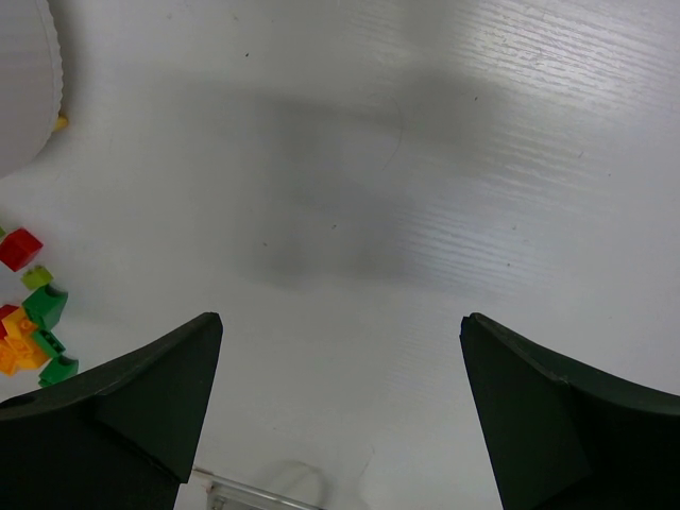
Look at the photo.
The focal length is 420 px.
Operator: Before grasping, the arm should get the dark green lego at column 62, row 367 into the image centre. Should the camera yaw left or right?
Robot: left
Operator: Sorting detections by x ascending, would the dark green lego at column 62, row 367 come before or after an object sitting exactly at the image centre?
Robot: before
